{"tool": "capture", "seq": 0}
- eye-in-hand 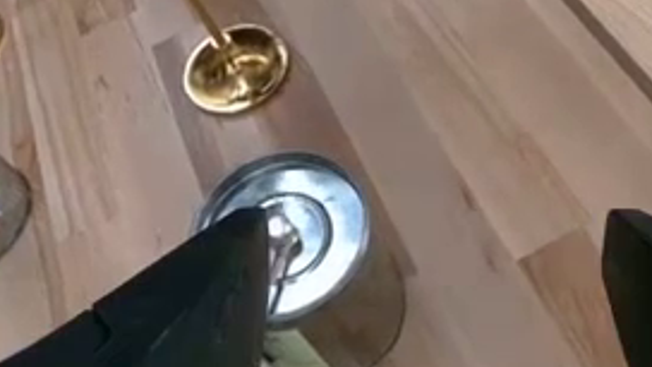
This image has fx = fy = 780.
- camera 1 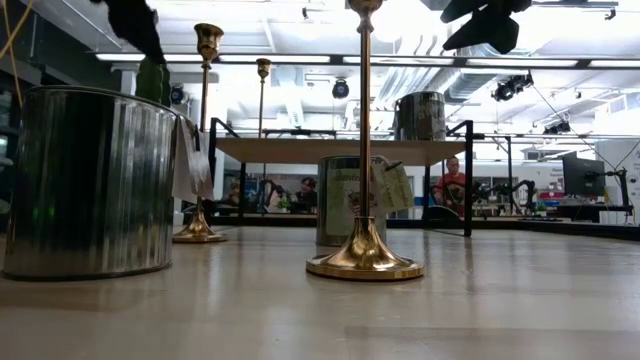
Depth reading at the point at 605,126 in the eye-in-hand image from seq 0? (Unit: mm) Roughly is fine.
406
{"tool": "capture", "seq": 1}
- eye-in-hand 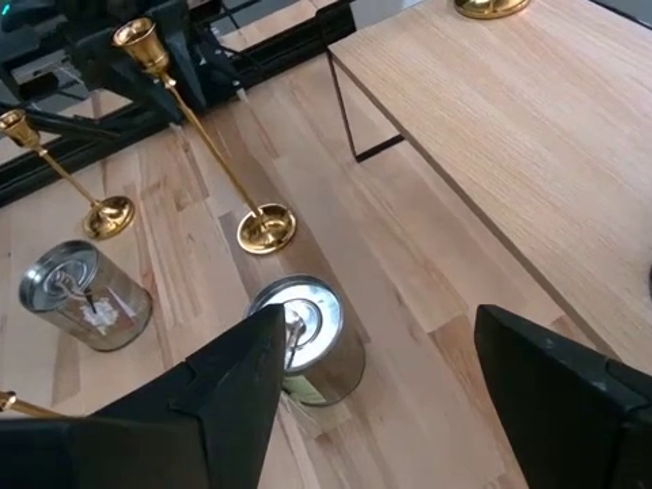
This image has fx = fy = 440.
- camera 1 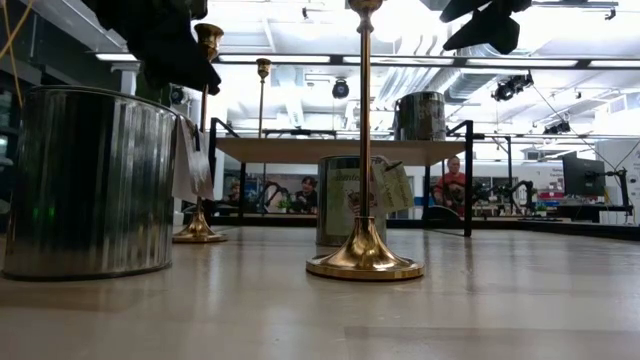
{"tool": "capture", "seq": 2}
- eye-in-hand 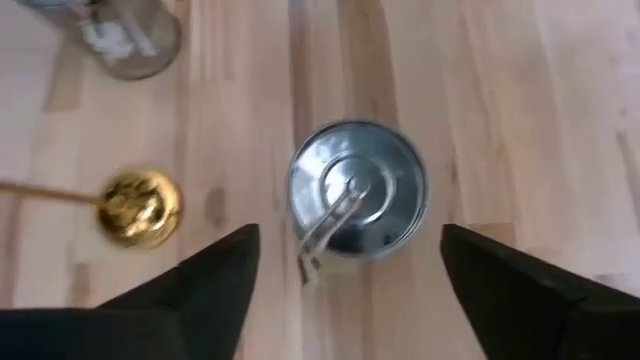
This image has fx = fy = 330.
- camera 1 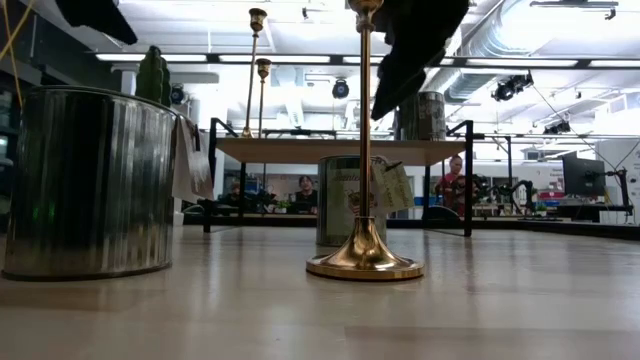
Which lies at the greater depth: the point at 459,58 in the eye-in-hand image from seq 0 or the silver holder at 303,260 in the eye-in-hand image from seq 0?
point at 459,58 in the eye-in-hand image from seq 0
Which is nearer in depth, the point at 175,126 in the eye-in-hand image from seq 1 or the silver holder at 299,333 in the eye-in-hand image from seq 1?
silver holder at 299,333 in the eye-in-hand image from seq 1
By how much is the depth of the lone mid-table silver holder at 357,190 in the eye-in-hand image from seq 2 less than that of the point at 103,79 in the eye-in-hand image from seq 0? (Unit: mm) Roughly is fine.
343
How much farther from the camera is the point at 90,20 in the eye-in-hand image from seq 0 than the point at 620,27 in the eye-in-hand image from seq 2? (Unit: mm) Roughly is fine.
264
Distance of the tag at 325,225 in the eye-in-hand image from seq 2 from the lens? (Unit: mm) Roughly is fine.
169
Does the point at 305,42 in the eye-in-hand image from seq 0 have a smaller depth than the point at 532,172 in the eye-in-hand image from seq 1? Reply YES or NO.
NO
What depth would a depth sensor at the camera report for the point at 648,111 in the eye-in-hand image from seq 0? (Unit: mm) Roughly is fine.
403
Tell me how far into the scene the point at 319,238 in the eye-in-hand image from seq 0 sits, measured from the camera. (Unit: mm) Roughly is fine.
316
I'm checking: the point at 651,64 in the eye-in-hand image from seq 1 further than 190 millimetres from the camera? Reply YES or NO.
YES
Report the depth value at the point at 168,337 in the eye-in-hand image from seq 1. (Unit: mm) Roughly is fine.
446
